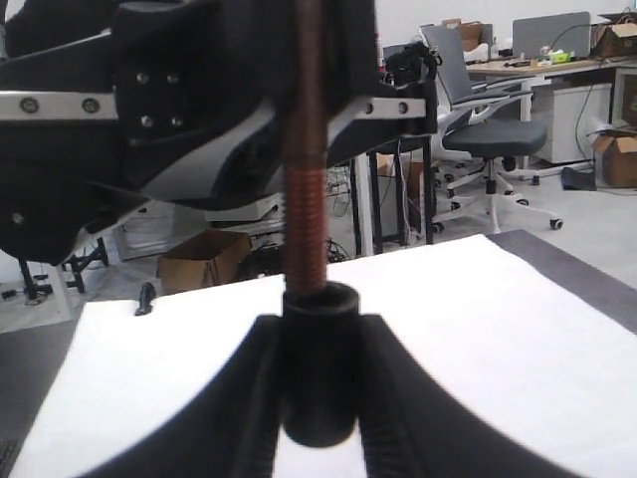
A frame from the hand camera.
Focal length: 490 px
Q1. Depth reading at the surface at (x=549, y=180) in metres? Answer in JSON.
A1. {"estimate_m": 3.32}

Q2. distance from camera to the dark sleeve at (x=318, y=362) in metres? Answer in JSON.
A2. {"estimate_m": 0.10}

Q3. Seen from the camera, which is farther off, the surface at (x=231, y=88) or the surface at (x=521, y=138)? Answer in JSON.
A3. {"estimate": "surface at (x=521, y=138)"}

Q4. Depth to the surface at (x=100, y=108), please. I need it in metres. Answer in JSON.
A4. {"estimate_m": 0.14}

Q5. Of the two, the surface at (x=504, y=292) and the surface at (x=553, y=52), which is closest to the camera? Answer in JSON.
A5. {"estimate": "surface at (x=504, y=292)"}

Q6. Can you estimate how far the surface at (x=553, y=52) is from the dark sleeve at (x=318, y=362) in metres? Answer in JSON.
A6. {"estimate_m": 3.82}

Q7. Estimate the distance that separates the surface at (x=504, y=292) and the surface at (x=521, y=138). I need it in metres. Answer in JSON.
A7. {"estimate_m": 1.99}

